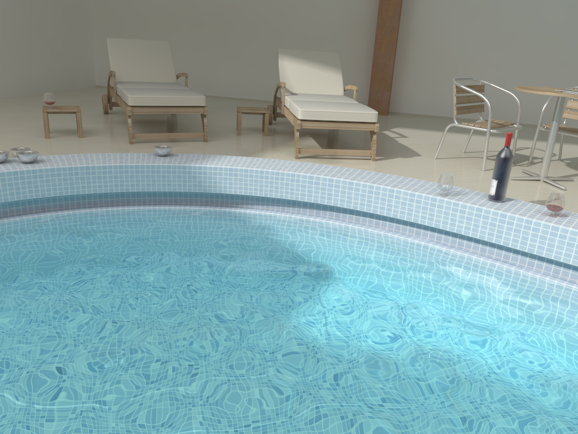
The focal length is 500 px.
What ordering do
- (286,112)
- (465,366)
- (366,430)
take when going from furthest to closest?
1. (286,112)
2. (465,366)
3. (366,430)

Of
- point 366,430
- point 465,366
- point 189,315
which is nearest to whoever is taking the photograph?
point 366,430

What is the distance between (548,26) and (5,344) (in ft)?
23.8

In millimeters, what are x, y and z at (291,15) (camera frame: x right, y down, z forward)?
(38, -2998, 7459)

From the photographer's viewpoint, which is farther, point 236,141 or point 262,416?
point 236,141

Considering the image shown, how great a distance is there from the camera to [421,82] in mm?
7319

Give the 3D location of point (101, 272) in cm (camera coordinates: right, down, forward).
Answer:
(-101, 30, 269)

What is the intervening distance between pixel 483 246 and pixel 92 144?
10.9 feet

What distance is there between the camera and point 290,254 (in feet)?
10.1

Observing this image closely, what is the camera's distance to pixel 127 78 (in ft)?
18.1

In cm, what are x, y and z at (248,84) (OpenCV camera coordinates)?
(-64, -210, 794)

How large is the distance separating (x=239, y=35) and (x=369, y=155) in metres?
4.27

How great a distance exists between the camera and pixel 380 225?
3.58m

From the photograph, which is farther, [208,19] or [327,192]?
[208,19]

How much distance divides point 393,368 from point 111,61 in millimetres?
4831

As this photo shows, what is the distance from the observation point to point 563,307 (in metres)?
2.62

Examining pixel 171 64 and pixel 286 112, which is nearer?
pixel 286 112

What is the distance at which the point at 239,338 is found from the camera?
7.15 ft

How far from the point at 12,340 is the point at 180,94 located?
3.05 meters

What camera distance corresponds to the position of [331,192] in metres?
3.55

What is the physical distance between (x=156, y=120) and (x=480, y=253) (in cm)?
397

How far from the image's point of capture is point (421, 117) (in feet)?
24.1

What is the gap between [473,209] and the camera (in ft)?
10.2
